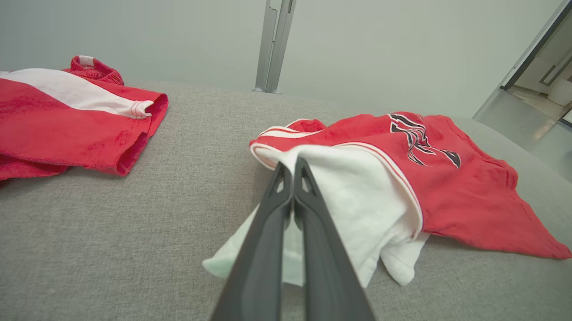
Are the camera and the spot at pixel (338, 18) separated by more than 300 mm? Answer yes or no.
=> yes
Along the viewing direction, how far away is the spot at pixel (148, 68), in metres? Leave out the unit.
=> 0.601
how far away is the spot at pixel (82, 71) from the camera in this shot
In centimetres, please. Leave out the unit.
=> 26.5
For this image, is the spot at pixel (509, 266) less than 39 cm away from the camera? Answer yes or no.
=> yes
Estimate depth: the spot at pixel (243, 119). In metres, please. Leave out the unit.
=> 0.301
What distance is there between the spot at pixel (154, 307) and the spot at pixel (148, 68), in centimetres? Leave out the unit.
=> 65.2
